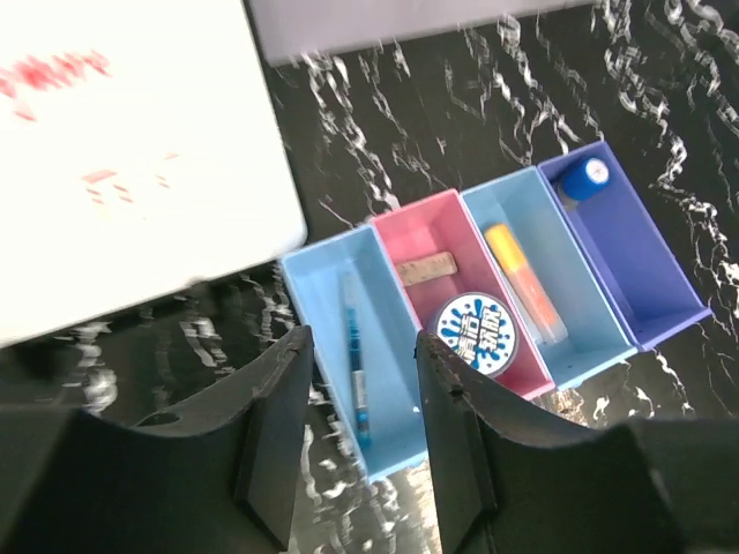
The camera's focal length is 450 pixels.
Would you say the spot at pixel x=112, y=174 sits under 0.17 meters away from the camera? Write 1 for yes and 0 for no. -> 0
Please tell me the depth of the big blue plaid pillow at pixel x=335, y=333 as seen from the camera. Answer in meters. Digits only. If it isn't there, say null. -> null
From where this photo was taken, how far away is the spot at pixel x=228, y=194, in meters? Digits only. -> 0.333
